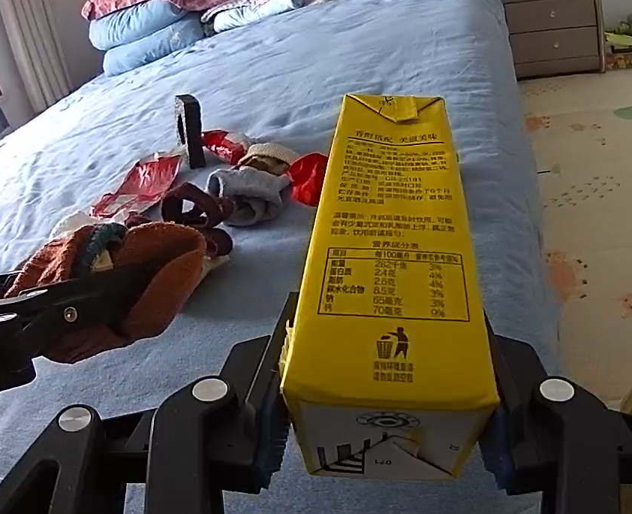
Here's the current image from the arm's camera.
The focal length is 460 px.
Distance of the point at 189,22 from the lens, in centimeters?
175.0 centimeters
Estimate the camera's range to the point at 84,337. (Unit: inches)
6.5 inches
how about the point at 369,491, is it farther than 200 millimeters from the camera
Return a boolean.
false
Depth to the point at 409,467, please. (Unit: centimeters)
9.7 centimeters
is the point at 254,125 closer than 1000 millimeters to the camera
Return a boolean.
true
